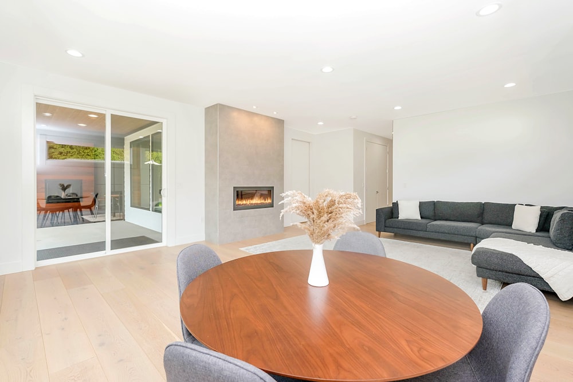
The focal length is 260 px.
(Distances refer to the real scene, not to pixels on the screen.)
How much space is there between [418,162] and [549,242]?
9.18 feet

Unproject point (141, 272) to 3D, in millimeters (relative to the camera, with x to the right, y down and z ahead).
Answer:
(-1808, 1020, 3271)

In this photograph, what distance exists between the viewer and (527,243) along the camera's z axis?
299 cm

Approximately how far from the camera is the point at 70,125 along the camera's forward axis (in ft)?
12.5

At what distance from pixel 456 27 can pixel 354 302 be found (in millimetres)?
2707

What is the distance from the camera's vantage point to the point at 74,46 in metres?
2.77

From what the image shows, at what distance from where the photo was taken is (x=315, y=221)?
1162 millimetres

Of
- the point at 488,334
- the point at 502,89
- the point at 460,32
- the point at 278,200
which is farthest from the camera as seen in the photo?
the point at 278,200

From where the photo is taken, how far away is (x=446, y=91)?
4.10m

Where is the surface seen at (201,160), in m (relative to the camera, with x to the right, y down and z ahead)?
(-1.61, -0.58, 5.02)

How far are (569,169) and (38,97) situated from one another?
774 centimetres

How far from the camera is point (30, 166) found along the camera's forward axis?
3.35 metres

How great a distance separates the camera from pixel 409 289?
1.12m

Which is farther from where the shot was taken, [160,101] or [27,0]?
[160,101]

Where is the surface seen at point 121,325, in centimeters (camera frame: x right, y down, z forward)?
(-131, 107, 209)

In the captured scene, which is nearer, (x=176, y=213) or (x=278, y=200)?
(x=176, y=213)

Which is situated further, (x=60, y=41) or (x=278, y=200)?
(x=278, y=200)

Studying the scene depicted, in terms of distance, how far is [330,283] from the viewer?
3.95ft

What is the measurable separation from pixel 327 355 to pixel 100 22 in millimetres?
3111

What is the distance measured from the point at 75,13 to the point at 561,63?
517cm

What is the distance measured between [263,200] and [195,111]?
2189mm

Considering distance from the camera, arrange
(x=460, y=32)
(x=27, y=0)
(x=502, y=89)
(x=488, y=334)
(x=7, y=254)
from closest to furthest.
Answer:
(x=488, y=334)
(x=27, y=0)
(x=460, y=32)
(x=7, y=254)
(x=502, y=89)

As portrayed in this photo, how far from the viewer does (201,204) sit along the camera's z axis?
198 inches
